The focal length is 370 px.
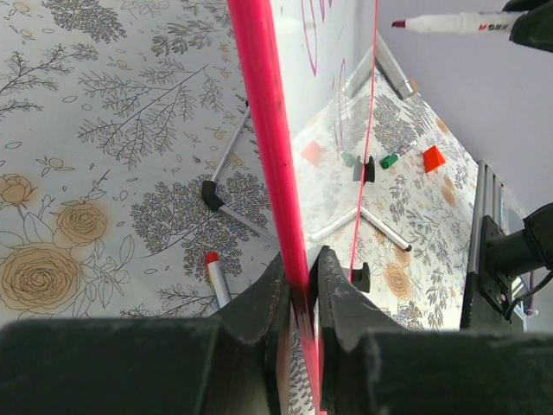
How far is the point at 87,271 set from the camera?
22.8cm

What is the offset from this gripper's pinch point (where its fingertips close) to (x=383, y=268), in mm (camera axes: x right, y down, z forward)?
(106, 46, 248)

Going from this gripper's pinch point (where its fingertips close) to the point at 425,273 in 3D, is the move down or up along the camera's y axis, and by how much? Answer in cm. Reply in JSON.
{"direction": "down", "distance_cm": 6.1}

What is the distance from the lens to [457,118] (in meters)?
0.777

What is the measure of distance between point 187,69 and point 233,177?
12.0cm

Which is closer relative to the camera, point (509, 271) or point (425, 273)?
point (425, 273)

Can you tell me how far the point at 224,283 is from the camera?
0.875ft

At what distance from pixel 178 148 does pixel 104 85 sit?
72mm

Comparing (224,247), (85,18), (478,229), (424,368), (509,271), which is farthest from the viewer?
(478,229)

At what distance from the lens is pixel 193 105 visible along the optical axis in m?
0.346

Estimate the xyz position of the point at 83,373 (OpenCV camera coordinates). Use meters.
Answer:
(-0.016, 0.014, 0.032)

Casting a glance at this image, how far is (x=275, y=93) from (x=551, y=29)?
7.49 inches

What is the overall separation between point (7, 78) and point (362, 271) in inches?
11.89

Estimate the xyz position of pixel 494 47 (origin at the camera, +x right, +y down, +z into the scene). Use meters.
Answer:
(0.421, -0.308, 0.680)

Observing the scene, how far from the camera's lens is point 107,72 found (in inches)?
12.11

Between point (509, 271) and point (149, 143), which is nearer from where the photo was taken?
point (149, 143)

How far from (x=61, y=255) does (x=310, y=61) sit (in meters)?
0.197

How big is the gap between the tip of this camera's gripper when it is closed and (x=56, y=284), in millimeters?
151

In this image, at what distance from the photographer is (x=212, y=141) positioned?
338mm

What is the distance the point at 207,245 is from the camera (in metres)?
0.284

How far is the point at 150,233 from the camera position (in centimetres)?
26.3

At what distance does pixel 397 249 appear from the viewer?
16.88 inches

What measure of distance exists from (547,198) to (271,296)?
0.920 metres

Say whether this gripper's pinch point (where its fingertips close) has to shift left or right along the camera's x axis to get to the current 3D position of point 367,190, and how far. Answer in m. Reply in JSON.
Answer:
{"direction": "right", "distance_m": 0.102}

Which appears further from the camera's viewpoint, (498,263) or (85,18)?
(498,263)

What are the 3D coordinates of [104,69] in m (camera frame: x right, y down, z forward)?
(-0.136, -0.110, 0.307)

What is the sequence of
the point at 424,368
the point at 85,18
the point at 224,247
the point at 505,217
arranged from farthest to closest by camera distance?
the point at 505,217, the point at 85,18, the point at 224,247, the point at 424,368
